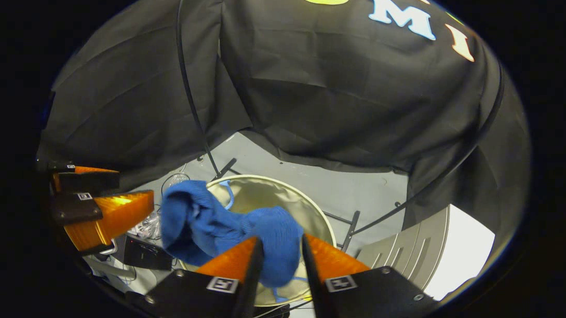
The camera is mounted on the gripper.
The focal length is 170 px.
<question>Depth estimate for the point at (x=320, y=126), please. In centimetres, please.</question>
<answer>About 83.9 centimetres</answer>
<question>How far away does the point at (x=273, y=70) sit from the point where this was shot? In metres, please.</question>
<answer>About 0.717 metres</answer>
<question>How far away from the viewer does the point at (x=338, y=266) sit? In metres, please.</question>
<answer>About 0.087 metres</answer>
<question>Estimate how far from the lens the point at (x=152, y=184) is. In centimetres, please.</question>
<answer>About 85.2 centimetres</answer>
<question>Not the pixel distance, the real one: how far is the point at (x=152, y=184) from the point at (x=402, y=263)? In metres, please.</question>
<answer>About 1.333 metres</answer>
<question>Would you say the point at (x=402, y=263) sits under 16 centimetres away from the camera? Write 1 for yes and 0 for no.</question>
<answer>0</answer>
